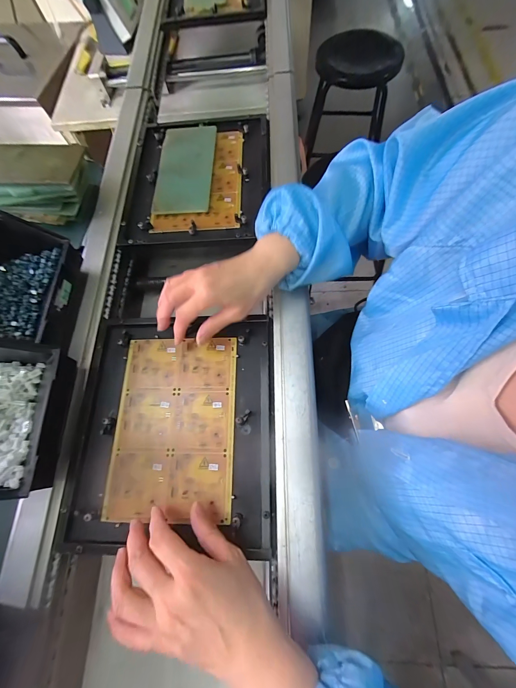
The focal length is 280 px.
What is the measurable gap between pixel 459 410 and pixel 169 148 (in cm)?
56.7

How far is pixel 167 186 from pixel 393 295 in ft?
1.271

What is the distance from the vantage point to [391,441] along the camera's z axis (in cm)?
25.7

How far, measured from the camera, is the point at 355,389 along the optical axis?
334 millimetres

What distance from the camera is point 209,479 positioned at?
317 mm

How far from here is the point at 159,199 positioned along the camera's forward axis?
0.443 metres

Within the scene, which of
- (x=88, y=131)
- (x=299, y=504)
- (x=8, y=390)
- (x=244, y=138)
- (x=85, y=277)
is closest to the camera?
(x=299, y=504)

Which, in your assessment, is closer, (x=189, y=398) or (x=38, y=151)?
(x=189, y=398)

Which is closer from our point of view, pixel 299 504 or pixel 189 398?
pixel 299 504

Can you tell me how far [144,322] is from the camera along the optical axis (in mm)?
384

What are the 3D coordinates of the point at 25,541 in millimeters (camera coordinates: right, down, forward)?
(-252, 214, 307)

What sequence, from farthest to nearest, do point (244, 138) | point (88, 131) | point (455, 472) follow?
point (88, 131) > point (244, 138) > point (455, 472)

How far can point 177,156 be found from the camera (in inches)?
19.10

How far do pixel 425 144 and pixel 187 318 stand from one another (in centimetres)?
29.2

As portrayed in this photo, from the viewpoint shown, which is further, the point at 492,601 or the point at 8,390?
the point at 8,390

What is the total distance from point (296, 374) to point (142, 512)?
231 mm

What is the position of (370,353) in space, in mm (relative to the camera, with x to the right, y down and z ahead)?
(123, 11, 311)

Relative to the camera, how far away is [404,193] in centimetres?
29.5

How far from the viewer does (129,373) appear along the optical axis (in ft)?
1.202

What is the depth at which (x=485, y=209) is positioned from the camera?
0.212 m

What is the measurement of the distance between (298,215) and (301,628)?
0.404m

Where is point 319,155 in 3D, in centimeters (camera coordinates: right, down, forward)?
(28.2, -86.7, 130.4)

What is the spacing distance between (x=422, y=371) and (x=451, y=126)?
229mm
